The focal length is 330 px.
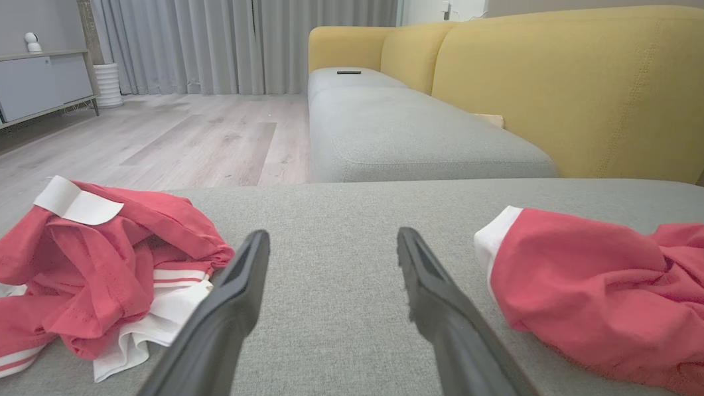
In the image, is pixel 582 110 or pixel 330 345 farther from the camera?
pixel 582 110

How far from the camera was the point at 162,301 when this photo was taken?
23.9 cm

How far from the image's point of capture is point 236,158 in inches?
67.48

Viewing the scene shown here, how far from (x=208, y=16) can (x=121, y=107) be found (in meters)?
1.333

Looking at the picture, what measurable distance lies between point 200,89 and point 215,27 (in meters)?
0.686

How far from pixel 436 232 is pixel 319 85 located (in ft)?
5.650

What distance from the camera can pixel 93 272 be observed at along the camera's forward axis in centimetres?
21.4

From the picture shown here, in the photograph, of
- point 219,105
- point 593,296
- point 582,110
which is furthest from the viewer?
point 219,105

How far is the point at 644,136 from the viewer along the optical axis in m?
0.722

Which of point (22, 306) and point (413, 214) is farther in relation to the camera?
point (413, 214)

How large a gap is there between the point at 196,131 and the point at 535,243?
7.697 ft

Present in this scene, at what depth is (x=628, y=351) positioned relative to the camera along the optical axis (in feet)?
0.646

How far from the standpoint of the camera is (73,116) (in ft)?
8.317

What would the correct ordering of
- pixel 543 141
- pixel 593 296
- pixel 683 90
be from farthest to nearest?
pixel 543 141 → pixel 683 90 → pixel 593 296

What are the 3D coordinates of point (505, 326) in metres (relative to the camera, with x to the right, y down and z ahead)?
(0.123, 0.103, 0.261)

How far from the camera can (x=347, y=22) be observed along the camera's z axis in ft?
11.806

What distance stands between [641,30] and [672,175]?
1.119 feet

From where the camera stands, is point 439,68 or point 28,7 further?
point 28,7

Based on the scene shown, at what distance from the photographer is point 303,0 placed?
11.284ft

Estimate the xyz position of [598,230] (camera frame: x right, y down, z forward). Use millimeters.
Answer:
(176, 23, 237)

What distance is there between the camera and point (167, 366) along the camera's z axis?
0.057 m

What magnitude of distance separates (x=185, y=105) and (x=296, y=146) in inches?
68.60

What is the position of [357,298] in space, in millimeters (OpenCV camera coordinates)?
(5, 87, 278)
